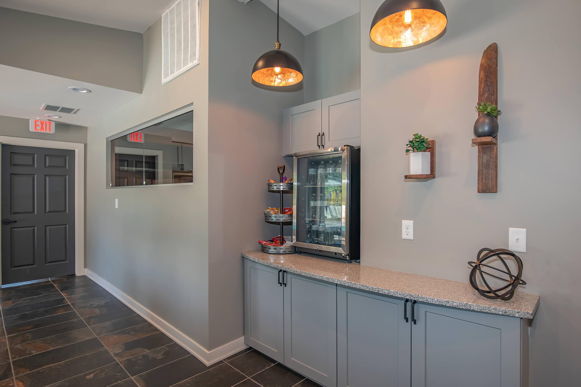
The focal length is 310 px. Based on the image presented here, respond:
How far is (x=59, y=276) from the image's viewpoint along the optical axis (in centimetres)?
486

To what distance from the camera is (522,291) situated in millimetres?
1611

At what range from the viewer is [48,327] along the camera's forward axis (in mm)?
3123

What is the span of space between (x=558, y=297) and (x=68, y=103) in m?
4.79

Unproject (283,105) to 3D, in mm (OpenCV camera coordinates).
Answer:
(-72, -884, 3103)

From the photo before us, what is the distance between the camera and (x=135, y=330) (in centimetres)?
305

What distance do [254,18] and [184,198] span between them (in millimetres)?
1763

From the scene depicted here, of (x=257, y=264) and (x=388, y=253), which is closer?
(x=388, y=253)

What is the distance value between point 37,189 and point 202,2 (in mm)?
4008

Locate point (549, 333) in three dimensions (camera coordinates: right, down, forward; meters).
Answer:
(1.29, 0.70, 1.54)

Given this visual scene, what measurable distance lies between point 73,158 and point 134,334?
11.0 ft

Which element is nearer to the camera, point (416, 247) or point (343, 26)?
point (416, 247)

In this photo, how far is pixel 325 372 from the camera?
82.2 inches

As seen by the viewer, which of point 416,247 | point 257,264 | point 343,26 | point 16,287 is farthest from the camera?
point 16,287

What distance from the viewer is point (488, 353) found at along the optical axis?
145 cm

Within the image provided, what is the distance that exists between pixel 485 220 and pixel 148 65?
11.1ft

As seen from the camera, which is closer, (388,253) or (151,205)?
(388,253)

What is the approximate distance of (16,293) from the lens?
4151 millimetres

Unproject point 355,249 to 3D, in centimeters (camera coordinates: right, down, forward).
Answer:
(50, 43, 240)

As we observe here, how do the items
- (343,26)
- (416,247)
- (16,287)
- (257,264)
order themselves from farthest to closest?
(16,287)
(343,26)
(257,264)
(416,247)

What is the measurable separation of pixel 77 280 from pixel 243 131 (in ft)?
12.9

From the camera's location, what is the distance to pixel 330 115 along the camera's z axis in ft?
8.54

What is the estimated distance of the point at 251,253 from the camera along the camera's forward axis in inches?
106
